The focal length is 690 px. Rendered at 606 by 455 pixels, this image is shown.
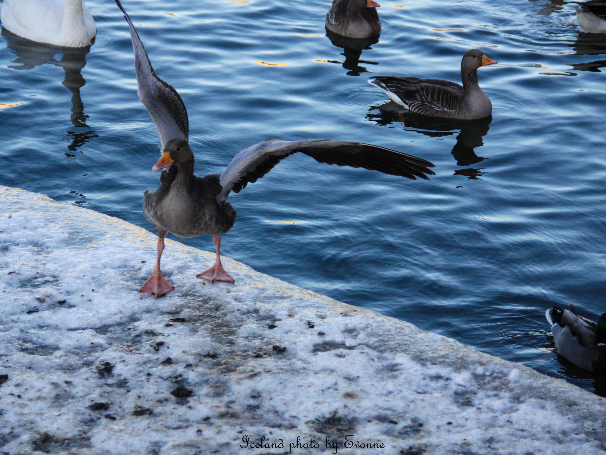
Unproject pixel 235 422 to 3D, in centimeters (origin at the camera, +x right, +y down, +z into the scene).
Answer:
(-37, 108, 384)

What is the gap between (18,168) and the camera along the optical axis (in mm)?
9130

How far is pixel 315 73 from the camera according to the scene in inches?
512

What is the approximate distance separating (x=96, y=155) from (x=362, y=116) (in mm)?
4268

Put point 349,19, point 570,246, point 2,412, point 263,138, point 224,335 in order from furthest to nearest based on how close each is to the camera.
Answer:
1. point 349,19
2. point 263,138
3. point 570,246
4. point 224,335
5. point 2,412

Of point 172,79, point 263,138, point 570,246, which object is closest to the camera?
point 570,246

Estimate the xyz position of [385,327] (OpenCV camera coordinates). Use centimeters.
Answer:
(59, 71, 488)

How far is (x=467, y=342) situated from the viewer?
6402 mm

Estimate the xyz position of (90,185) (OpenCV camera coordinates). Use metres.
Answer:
(-2.75, -0.54, 8.94)

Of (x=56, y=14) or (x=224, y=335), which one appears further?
(x=56, y=14)

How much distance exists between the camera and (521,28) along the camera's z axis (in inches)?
586

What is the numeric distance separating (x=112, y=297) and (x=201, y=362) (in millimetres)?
1049

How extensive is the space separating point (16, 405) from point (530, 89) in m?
10.7

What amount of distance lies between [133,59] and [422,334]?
1012 cm

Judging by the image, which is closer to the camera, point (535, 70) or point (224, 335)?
point (224, 335)

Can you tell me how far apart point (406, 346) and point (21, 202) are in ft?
12.4

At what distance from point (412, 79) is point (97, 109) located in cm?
515

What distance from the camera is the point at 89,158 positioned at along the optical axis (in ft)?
31.6

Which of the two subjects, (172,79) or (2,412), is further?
(172,79)

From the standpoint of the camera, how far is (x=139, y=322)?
4.80 metres

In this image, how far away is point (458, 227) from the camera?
27.0 feet

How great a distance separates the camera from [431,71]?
13272 mm

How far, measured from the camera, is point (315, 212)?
8538 millimetres
